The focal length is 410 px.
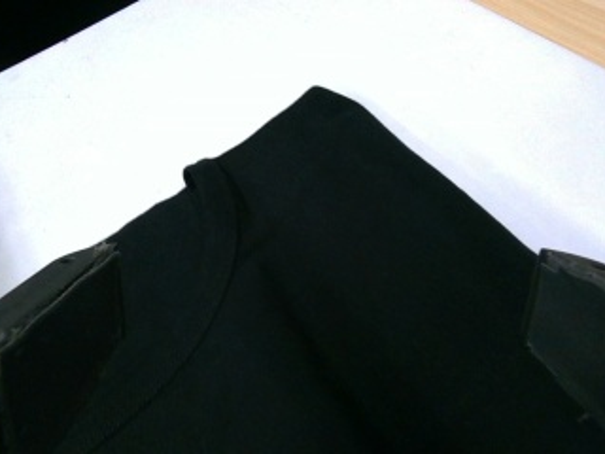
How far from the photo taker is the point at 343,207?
21.5cm

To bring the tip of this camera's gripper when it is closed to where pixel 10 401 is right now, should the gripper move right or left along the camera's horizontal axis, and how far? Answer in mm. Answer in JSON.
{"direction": "left", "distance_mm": 43}

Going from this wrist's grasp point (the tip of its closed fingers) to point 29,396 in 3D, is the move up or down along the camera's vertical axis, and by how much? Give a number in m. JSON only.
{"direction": "down", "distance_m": 0.018}

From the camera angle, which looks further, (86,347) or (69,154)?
(69,154)

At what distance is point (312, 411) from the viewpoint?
168 millimetres

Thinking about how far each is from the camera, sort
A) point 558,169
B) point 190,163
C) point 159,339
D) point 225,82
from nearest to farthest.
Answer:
point 159,339 < point 558,169 < point 190,163 < point 225,82

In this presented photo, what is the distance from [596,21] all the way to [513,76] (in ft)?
0.34

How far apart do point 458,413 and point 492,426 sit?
0.01 m

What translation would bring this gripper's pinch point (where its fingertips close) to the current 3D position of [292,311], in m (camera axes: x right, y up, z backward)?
(-0.008, -0.032, -0.077)

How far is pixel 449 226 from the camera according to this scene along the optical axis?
20.2 cm

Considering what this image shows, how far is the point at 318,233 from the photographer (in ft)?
0.68

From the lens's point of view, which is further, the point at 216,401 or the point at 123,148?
the point at 123,148

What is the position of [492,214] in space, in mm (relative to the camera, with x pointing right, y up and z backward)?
(93, 6, -207)

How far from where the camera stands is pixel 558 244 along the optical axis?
195mm

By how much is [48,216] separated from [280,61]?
18.4 cm

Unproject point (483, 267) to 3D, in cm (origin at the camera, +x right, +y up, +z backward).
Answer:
(8.1, -1.8, -19.0)

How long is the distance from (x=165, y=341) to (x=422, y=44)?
0.792ft

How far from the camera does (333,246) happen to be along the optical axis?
204mm

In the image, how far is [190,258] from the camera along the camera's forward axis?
0.694ft

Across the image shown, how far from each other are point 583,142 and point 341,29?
17.1cm

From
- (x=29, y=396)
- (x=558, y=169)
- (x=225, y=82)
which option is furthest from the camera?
(x=225, y=82)

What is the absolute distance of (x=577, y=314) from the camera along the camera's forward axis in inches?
3.14

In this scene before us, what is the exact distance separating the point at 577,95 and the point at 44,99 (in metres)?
0.36

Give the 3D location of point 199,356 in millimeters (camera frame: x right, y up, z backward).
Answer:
(-47, -59, -184)

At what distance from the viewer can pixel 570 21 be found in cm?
29.8

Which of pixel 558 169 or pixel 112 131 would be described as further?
pixel 112 131

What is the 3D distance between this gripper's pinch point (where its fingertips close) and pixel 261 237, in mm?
101
